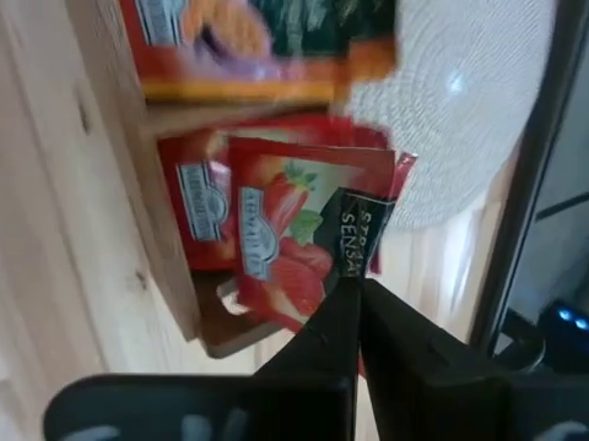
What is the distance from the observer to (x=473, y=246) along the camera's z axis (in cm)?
33.6

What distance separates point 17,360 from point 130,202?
81mm

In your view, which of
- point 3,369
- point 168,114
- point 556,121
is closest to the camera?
point 168,114

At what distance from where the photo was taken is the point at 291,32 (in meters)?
0.114

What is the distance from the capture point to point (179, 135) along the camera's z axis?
138 mm

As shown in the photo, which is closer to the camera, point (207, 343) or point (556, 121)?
point (207, 343)

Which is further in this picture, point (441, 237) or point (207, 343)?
point (441, 237)

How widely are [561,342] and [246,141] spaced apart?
3.495 m

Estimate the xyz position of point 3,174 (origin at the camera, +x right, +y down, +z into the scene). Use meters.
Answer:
(-0.101, -0.016, 0.144)

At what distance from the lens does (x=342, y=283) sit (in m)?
0.101

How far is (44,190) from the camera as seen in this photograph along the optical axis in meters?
0.153

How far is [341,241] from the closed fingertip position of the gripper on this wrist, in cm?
1.5

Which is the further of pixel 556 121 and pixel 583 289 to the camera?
pixel 583 289

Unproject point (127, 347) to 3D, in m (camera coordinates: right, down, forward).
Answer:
(-0.081, 0.061, 0.196)

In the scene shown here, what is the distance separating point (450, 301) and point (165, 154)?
29.7 cm

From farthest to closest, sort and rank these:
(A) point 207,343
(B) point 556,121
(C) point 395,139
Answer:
(B) point 556,121
(C) point 395,139
(A) point 207,343

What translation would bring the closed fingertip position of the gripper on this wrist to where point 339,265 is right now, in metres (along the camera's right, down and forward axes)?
(-0.004, -0.006, 0.008)

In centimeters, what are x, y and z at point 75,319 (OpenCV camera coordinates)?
(-9.5, 4.3, 17.8)

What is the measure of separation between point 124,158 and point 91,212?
0.186ft

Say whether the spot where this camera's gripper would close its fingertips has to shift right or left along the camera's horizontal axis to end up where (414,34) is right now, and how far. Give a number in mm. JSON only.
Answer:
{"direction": "right", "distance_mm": 46}

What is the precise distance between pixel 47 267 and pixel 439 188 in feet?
0.740

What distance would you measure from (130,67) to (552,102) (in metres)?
0.304

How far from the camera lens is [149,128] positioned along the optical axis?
11.6 centimetres

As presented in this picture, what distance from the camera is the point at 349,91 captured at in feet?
0.422

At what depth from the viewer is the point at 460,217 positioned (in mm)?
307

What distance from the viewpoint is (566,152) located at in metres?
2.063

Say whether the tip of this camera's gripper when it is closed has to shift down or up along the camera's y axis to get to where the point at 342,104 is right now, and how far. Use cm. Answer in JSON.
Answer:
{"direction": "up", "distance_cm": 5.7}
